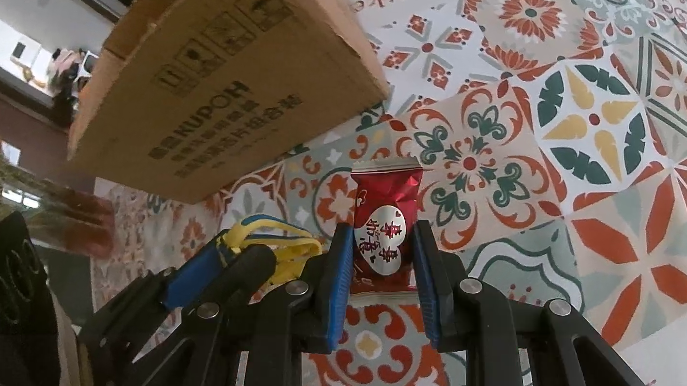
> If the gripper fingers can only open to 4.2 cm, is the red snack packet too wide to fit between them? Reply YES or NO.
NO
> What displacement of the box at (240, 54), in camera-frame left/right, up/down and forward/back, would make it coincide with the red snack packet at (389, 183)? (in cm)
right 7.5 cm / down 6.2 cm / back 1.7 cm
